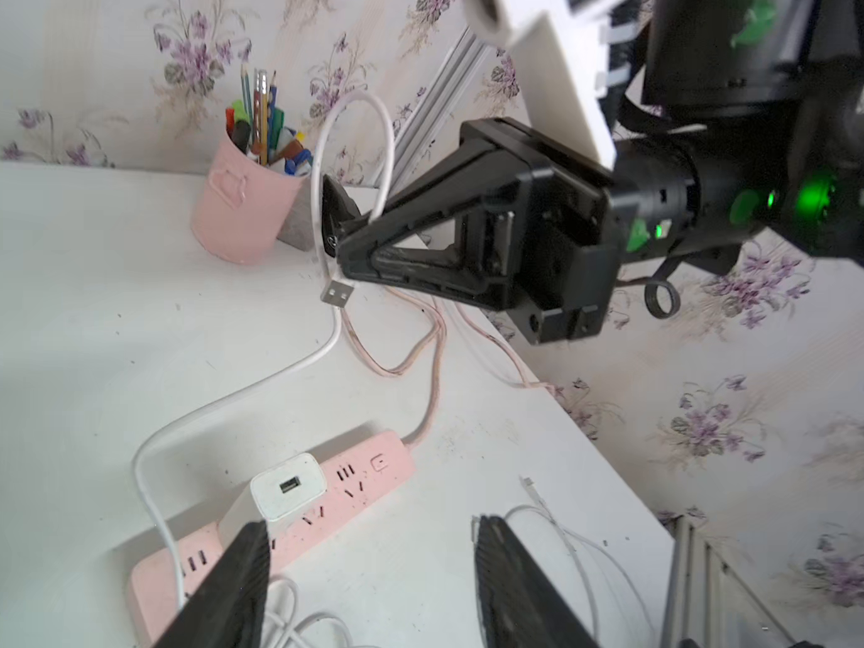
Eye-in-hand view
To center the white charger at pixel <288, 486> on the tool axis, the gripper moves 5.2 centimeters left and 11.3 centimeters down.
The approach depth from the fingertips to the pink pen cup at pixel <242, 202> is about 35.0 centimeters.
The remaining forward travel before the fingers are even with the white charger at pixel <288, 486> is 11.1 centimeters.
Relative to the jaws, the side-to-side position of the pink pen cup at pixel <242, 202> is 13.3 centimeters left.
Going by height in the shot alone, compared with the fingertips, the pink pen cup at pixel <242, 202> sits higher.
